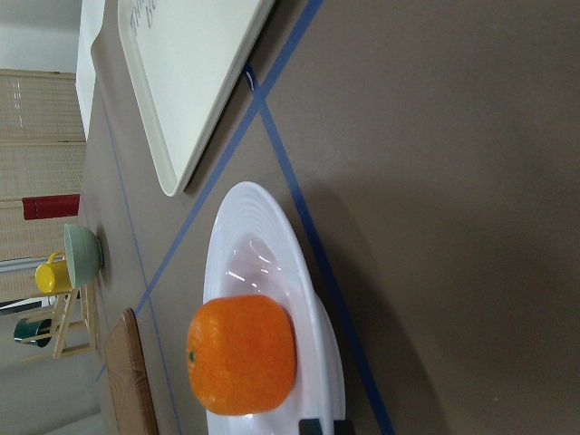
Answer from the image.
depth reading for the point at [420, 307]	181 mm
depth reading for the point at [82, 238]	829 mm
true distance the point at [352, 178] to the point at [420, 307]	70 mm
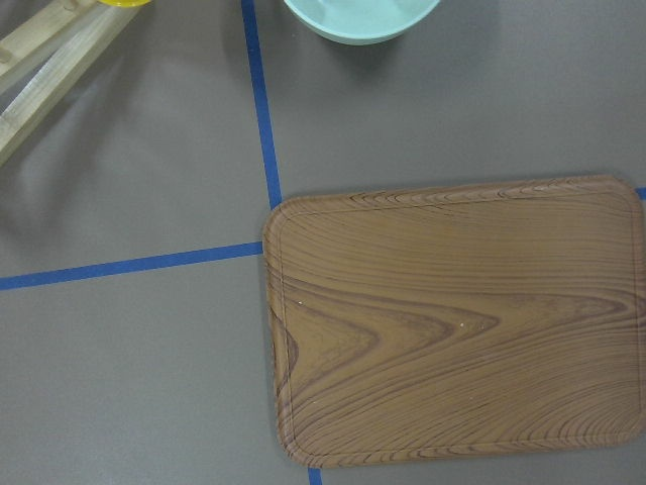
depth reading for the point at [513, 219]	370 mm
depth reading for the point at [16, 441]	385 mm
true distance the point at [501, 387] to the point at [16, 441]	398 mm
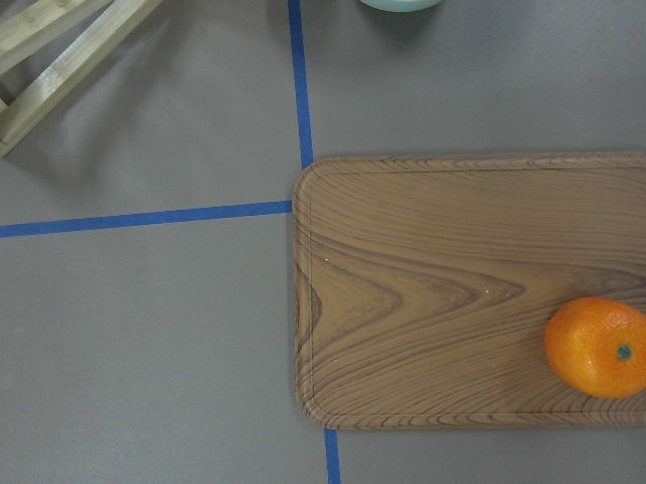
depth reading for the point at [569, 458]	375 mm
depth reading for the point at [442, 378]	372 mm
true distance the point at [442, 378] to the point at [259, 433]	154 mm
